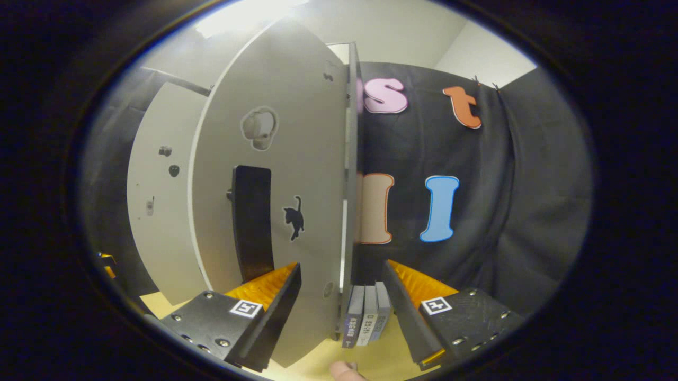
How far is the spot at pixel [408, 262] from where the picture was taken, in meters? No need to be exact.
0.64 m.
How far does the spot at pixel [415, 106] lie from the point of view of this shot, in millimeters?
591 mm.
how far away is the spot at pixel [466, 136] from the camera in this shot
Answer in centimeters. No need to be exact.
56 cm.
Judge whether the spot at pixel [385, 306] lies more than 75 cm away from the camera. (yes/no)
No.
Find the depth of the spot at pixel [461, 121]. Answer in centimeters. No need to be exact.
56 cm.
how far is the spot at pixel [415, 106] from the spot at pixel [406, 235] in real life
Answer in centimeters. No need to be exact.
63 cm.
